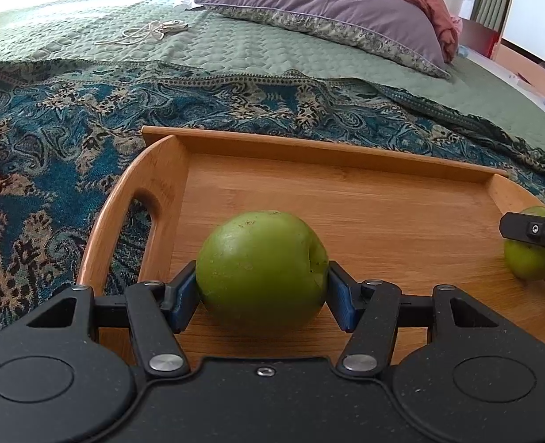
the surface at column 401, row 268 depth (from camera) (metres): 0.21
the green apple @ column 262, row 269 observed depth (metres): 0.12
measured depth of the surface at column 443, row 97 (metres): 0.57
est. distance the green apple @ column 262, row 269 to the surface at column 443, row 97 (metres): 0.63
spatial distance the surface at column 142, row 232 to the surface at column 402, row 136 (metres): 0.31
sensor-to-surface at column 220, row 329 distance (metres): 0.16
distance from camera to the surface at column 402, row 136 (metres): 0.37
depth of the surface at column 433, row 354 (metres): 0.06
